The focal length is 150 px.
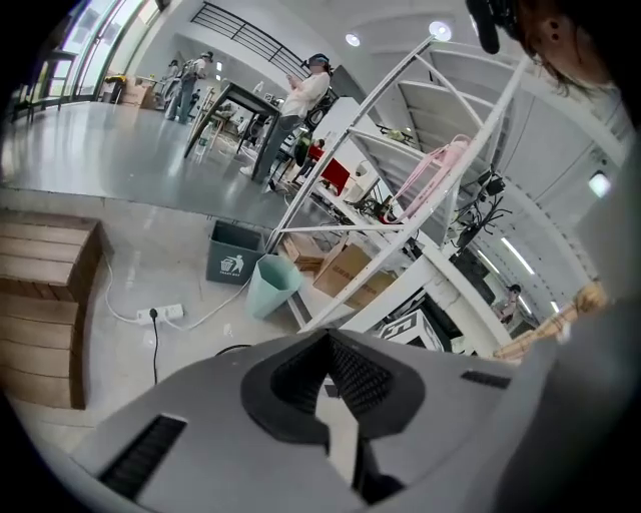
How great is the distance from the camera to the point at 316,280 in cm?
89.1

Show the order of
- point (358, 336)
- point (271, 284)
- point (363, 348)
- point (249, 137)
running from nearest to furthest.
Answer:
point (363, 348), point (358, 336), point (271, 284), point (249, 137)

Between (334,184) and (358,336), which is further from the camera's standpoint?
(334,184)

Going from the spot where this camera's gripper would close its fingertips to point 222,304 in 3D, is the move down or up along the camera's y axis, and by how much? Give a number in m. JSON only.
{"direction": "down", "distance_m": 0.193}

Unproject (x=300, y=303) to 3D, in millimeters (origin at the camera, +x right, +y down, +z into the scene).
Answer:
(-124, 277, 841)

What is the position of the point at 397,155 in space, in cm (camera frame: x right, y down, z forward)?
(34.4, -45.8, 58.5)

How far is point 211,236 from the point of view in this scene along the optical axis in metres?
0.563

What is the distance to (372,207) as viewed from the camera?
1018 millimetres

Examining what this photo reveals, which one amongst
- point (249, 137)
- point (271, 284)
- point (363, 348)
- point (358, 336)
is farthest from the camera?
point (249, 137)

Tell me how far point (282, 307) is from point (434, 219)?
1.274 m

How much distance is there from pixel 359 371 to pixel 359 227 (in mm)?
551

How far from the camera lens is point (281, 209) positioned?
1240 millimetres

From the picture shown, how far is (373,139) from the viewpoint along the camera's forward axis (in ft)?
1.903

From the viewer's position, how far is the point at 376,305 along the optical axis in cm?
35.6

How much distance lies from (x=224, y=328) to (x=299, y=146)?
5.882ft

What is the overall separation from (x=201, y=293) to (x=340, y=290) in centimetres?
76.2

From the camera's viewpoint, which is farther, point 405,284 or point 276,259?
point 276,259

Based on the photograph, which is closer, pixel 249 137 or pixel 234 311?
pixel 234 311

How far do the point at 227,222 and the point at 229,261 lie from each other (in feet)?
0.657

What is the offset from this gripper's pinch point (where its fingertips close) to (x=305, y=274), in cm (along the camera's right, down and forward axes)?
(-11.5, 7.0, 85.5)

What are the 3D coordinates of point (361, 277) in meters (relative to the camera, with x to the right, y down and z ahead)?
(0.143, 0.082, 0.548)

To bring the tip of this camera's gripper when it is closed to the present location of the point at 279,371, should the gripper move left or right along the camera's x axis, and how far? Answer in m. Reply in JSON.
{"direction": "left", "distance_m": 0.026}

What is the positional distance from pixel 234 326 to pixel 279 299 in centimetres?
26.6

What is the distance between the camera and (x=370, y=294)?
914mm

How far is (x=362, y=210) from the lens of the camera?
965 millimetres

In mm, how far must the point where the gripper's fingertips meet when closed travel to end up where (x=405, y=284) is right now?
278

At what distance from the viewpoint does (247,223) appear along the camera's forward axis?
0.781 m
